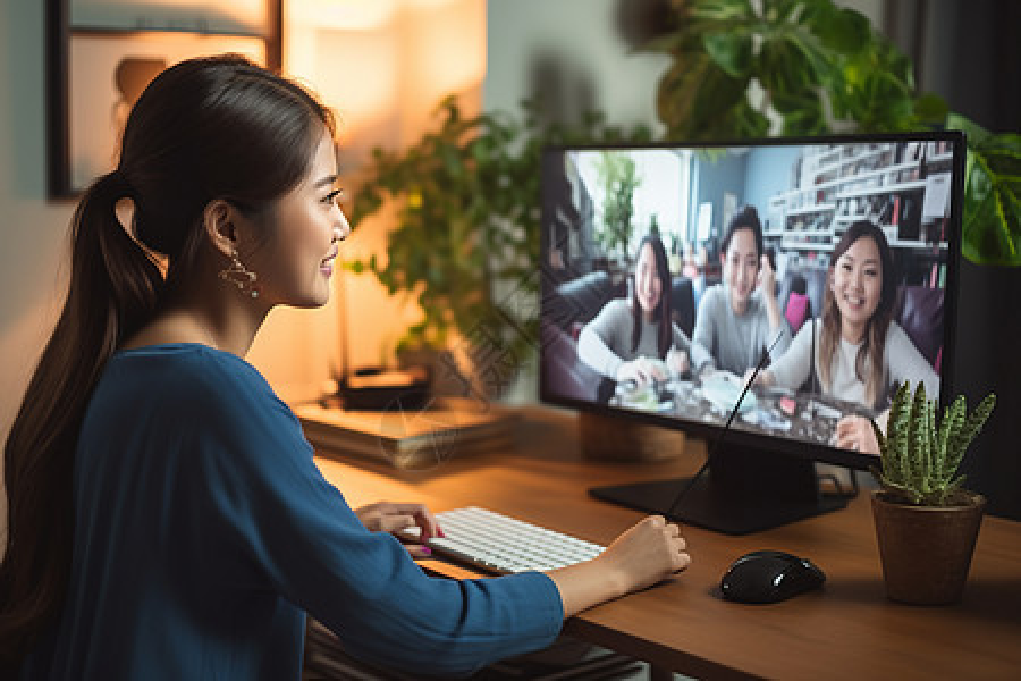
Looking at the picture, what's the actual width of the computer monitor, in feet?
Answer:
1.6 feet
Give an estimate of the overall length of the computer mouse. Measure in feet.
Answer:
0.3 feet
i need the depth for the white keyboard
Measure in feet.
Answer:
6.4 feet
